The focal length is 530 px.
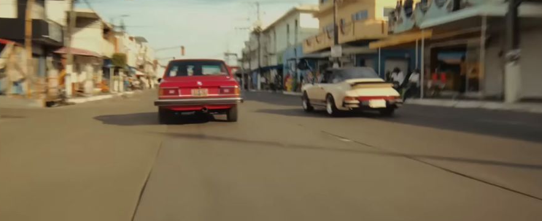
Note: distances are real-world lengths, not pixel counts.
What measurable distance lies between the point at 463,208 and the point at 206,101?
351 inches

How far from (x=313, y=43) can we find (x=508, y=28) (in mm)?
28938

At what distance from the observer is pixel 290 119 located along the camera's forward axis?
1519 centimetres

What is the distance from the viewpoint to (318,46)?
45.1 m

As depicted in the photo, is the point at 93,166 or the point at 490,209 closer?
the point at 490,209

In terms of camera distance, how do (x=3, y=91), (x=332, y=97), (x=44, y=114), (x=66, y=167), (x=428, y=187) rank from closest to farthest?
1. (x=428, y=187)
2. (x=66, y=167)
3. (x=332, y=97)
4. (x=44, y=114)
5. (x=3, y=91)

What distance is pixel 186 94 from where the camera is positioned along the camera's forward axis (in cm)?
1260

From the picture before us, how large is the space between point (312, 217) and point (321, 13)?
150 feet

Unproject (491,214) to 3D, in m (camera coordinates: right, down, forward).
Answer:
(1.77, 0.84, 4.16)

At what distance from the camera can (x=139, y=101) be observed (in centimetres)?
3228

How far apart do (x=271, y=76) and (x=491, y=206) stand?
67699 mm

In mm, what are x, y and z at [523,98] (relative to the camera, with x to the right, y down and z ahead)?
(10651, -518, 21893)

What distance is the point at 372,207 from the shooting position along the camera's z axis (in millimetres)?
4462

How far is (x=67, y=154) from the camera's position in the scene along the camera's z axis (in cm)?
815

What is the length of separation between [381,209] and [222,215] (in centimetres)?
133

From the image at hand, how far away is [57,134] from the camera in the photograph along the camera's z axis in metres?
11.4

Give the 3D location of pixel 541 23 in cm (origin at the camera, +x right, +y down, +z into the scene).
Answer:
(1096, -353, 2107)

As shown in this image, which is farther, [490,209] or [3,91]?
[3,91]

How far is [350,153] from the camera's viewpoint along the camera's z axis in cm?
766

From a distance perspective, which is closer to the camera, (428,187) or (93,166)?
(428,187)

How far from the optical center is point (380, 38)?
3506cm

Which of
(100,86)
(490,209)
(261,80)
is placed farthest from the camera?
(261,80)

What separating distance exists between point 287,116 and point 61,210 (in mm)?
12241
